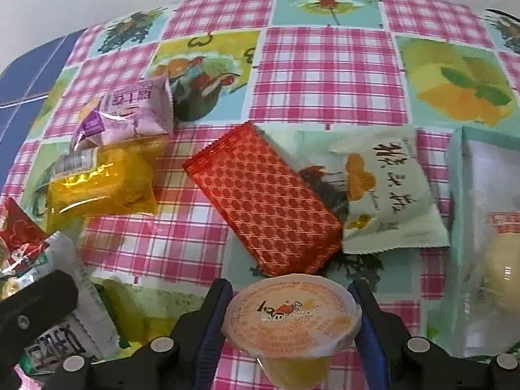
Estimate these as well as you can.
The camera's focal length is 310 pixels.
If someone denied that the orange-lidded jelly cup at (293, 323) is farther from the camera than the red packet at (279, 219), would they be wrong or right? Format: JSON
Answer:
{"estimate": "right"}
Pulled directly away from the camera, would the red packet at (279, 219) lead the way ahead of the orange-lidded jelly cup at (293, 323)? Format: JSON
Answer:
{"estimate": "yes"}
